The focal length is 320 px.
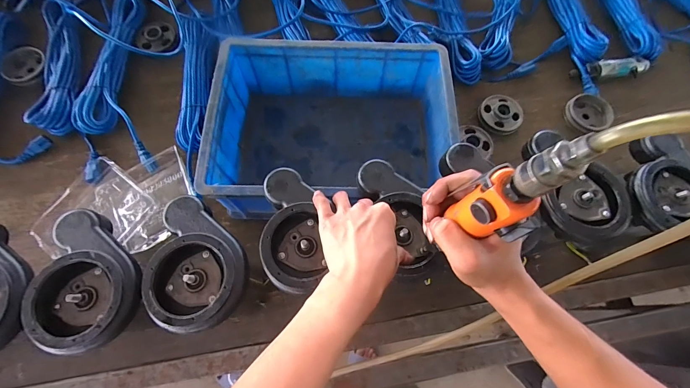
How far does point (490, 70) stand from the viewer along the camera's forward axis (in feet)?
2.453

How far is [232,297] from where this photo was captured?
38.3cm

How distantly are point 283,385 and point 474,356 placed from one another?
0.425 meters

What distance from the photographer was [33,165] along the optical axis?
0.648 meters

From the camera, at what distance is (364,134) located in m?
0.685

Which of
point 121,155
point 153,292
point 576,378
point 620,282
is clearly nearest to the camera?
point 576,378

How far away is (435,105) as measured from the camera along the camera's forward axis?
24.06 inches

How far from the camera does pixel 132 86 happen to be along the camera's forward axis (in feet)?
2.295

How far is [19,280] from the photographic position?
39.1cm

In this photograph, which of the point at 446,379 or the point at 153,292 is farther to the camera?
the point at 446,379

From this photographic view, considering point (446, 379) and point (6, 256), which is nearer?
point (6, 256)

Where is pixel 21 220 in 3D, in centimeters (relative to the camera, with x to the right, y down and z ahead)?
(-61.6, 5.0, 60.8)

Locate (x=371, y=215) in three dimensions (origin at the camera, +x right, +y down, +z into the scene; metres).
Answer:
(0.029, 0.023, 0.347)

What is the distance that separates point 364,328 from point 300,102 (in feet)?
1.577

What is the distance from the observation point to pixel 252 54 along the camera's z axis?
590 mm

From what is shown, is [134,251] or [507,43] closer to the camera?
[134,251]

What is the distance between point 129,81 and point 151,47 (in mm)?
106

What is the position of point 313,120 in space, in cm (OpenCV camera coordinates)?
(-6.8, -16.0, 69.3)

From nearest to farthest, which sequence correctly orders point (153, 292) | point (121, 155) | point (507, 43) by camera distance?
point (153, 292) < point (121, 155) < point (507, 43)

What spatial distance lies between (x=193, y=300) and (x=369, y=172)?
281 millimetres

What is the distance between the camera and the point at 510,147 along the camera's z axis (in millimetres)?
683

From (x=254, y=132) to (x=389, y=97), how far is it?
1.013 feet

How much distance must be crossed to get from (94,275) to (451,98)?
22.84 inches
